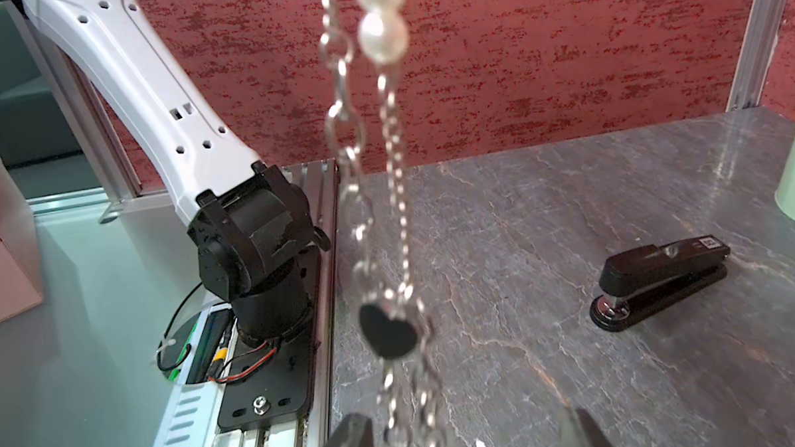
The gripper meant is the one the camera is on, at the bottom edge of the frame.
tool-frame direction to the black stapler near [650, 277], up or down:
Down.
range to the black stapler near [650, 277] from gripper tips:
34 centimetres.
